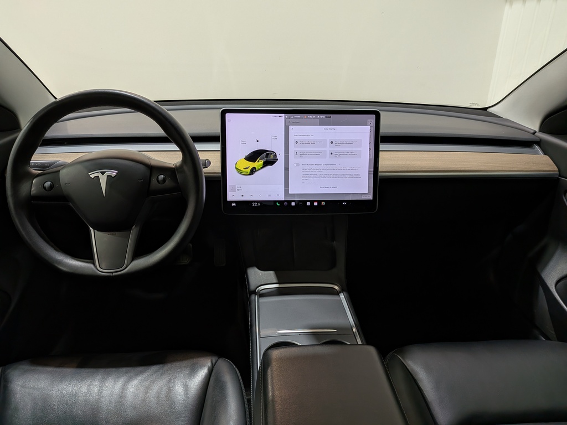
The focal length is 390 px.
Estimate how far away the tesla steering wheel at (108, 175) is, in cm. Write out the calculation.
Endpoints: (6, 184), (205, 184)
True size ≈ 39.6 cm
Apparent size = 205 − 6 = 199 px
Depth = focal length × true size ÷ apparent size = 390 × 39.6 ÷ 199 = 77.6 cm
